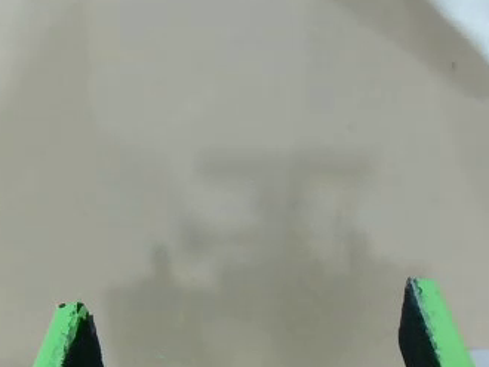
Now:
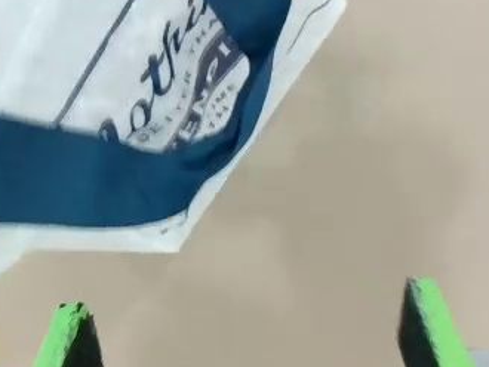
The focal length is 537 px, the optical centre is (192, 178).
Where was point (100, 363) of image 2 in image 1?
on the gripper
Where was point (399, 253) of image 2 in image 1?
out of view
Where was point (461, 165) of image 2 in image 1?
out of view
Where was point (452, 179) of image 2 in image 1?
out of view
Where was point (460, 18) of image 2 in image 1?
out of view
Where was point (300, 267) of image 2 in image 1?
[353, 313]
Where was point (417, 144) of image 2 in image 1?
out of view
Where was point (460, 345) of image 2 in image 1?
on the gripper
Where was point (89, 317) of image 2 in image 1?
on the gripper
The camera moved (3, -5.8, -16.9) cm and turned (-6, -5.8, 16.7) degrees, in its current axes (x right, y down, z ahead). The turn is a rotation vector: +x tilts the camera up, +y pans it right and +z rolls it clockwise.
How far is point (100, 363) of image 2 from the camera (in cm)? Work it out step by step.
Match in image 1: it moves with the camera, so can't triangulate
Depth ≈ 14.0 cm
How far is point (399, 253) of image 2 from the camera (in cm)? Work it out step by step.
Match in image 1: out of view, so can't triangulate
Depth ≈ 39.1 cm
